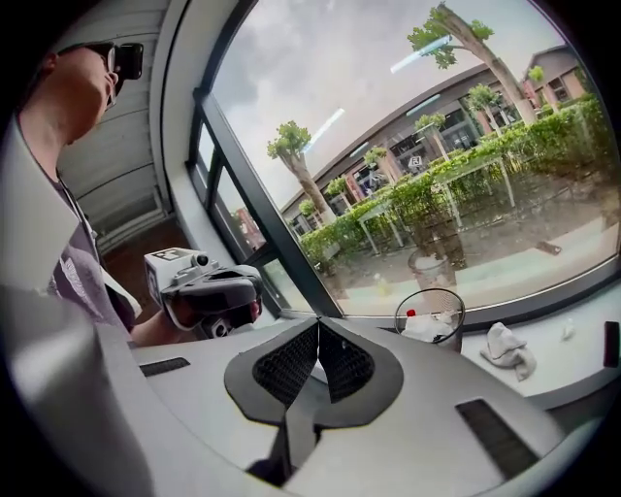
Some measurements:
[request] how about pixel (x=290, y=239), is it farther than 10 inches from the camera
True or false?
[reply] true
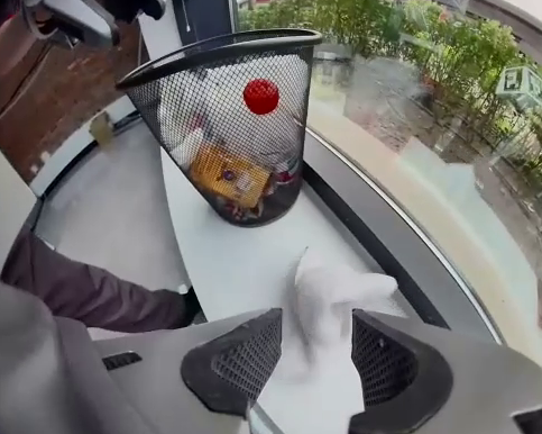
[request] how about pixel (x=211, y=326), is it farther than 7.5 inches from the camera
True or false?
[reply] false
